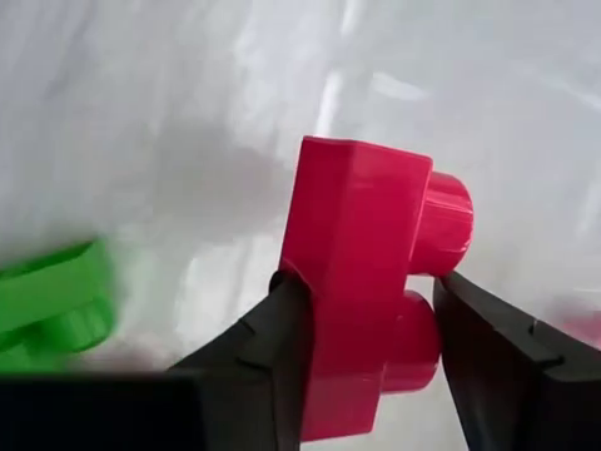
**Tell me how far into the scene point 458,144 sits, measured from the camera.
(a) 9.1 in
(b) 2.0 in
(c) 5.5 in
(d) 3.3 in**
a

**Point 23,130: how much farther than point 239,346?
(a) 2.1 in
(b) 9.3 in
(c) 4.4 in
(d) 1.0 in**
c

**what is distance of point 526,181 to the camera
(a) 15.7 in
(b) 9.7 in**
b

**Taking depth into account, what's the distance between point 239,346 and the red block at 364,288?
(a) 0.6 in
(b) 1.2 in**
b

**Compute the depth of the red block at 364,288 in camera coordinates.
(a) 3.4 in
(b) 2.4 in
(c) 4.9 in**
a

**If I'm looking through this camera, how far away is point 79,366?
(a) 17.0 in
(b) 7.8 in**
b

